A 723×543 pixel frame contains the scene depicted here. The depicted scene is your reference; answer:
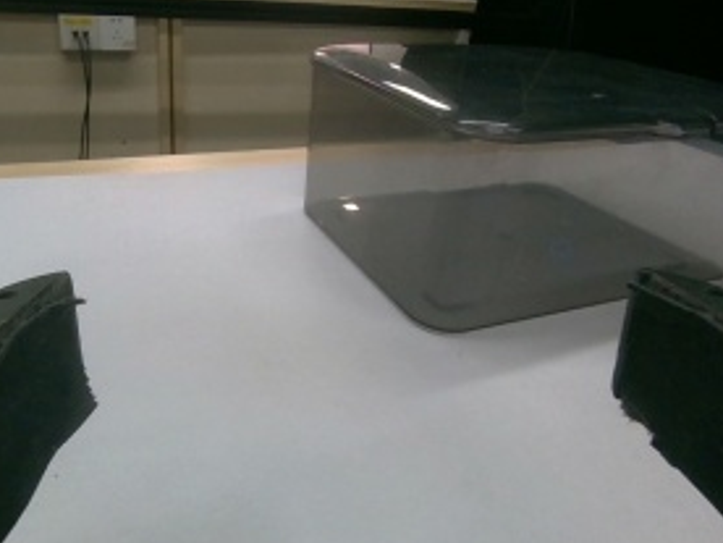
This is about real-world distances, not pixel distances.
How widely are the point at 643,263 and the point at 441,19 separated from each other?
119.6cm

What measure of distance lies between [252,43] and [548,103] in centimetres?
138.2

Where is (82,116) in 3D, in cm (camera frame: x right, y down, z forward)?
(-68.8, -38.2, 131.4)

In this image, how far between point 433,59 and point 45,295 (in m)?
0.296

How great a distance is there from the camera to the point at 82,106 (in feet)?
4.267

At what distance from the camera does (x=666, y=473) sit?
21.7 cm

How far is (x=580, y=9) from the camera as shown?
4.571 ft

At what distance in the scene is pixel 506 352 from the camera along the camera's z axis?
26.6cm

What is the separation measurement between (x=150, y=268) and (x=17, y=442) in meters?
0.227

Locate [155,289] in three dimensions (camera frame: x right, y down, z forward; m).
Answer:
(-0.101, 0.009, 0.269)

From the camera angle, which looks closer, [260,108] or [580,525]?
[580,525]

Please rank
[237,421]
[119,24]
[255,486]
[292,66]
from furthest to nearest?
[292,66], [119,24], [237,421], [255,486]

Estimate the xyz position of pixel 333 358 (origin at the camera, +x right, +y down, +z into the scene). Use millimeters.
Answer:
(-13, 37, 244)

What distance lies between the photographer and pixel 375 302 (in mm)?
287

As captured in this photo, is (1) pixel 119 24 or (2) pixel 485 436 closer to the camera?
(2) pixel 485 436

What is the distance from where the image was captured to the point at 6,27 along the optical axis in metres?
1.143

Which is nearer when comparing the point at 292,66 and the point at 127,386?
the point at 127,386

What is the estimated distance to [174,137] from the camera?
4.875 feet

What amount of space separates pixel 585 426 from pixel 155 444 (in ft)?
0.530

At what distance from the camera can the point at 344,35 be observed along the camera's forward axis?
5.205 feet

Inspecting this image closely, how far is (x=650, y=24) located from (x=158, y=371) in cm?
139.6

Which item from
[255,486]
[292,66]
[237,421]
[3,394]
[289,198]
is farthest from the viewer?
[292,66]

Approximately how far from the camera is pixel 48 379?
75 millimetres
